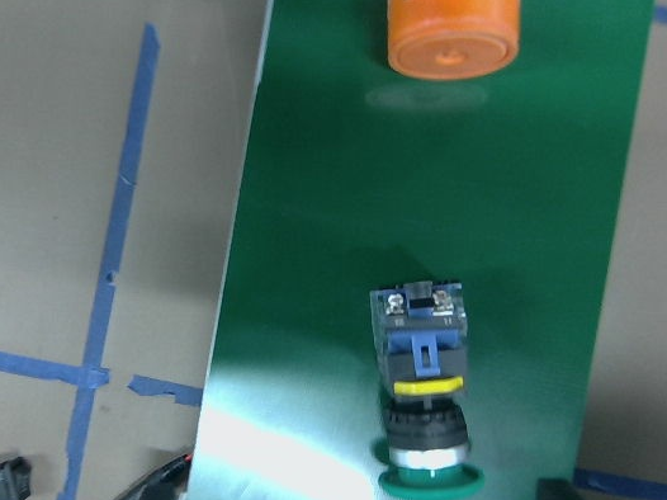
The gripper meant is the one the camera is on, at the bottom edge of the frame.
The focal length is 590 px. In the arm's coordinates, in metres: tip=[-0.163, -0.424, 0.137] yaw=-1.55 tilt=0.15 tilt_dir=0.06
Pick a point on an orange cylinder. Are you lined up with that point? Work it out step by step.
Orange cylinder: at (452, 24)
Going straight down, the gripper lands at: (340, 435)
Offset right in the image ≈ 0.040 m
Offset up in the image ≈ 0.146 m
Image right, in the arm's axes = (cos(yaw), sin(yaw)) = (cos(-1.55), sin(-1.55)) = (0.021, -1.000)
Image up, in the arm's axes = (-sin(yaw), cos(yaw)) = (1.000, 0.021)
Move = offset right * image right + offset up * image up = 0.040 * (0.021, -1.000) + 0.146 * (1.000, 0.021) = (0.147, -0.037) m
Goal = tip + move = (-0.163, -0.424) + (0.147, -0.037) = (-0.016, -0.461) m
Length of the move = sqrt(0.147^2 + (-0.037)^2) = 0.152 m
Lined up (within 0.02 m)? 0.152 >= 0.02, so no
